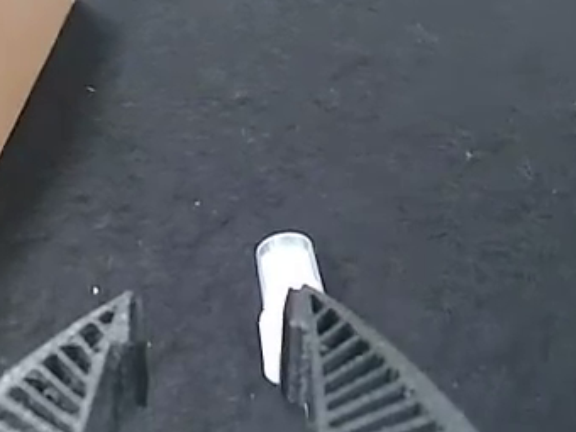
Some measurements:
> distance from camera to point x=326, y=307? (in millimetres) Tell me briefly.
I'd say 128mm.
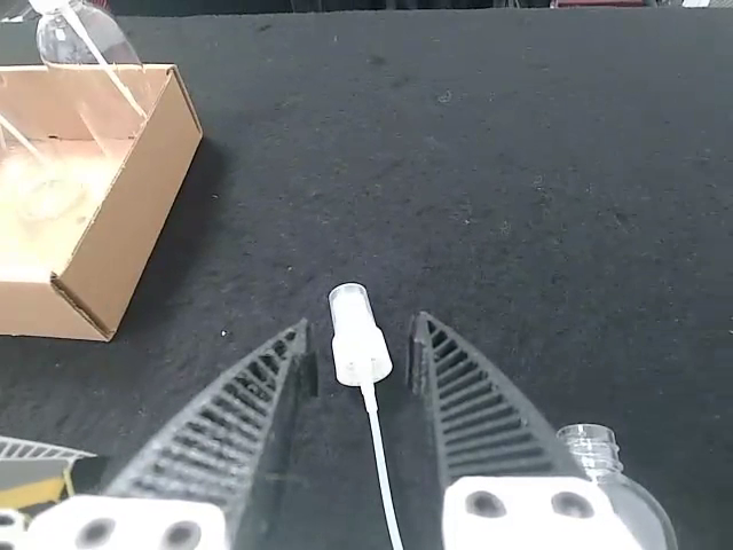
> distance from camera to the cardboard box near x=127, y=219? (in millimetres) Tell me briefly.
I'd say 253mm.
